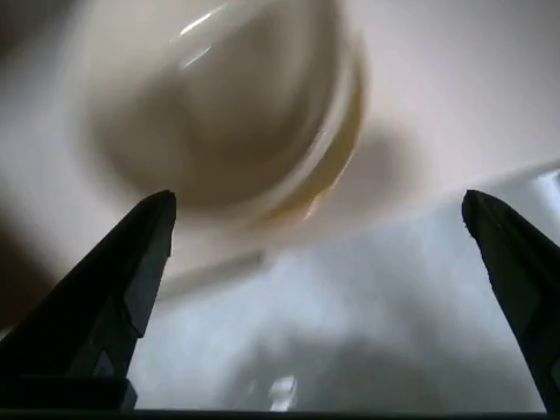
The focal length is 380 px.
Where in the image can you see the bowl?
(228, 107)

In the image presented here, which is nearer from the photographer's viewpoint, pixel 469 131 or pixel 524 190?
pixel 469 131

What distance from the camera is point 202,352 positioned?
2.528 feet

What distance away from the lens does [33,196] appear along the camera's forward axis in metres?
0.327

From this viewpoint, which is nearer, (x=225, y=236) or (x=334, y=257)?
(x=225, y=236)

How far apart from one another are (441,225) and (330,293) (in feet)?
0.708

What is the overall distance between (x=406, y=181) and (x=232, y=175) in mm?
105

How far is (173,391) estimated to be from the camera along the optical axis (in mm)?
803

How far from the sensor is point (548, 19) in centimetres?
17.0

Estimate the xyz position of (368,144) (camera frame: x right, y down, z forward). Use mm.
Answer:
(48, -36, 206)

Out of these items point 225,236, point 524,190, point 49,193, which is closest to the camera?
point 225,236

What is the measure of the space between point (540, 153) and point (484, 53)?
0.182ft

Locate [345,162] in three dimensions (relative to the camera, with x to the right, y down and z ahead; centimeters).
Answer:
(3.7, -2.6, 21.1)

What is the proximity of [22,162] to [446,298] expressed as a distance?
567mm

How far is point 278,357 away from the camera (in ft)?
2.305

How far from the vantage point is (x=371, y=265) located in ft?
2.068

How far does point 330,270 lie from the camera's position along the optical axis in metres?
0.659

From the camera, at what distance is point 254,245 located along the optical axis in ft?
0.803
